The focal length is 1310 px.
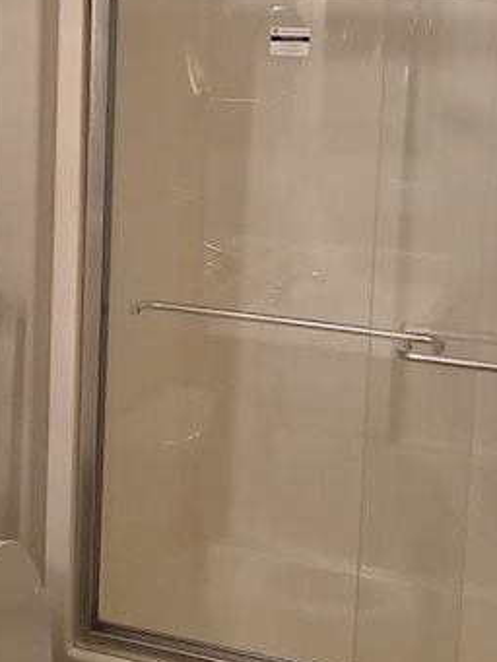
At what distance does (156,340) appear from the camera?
270 cm

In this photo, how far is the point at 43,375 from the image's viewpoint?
2.49 m

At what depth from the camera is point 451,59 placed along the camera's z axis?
2.50 meters

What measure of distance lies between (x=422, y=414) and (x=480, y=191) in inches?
18.7

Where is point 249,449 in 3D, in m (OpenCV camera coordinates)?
(0.00, 0.26, 2.93)

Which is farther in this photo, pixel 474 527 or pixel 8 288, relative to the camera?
pixel 474 527

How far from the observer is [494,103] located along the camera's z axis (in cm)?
252

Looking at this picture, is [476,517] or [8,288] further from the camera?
[476,517]

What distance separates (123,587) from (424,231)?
93cm

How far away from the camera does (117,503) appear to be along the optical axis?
2.68 metres

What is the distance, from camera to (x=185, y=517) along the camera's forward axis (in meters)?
2.87

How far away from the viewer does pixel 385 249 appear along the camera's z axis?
264cm

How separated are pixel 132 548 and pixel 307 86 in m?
1.01

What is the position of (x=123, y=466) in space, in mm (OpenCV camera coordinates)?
(-252, 270, 2679)

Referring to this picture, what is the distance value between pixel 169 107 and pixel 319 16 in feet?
1.16

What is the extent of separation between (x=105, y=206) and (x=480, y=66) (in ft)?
2.51

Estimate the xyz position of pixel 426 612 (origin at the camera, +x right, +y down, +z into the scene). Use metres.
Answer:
(0.35, 0.55, 2.68)

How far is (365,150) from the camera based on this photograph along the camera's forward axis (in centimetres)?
262

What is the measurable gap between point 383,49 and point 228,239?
0.54 meters

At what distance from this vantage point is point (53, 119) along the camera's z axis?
2.37 meters
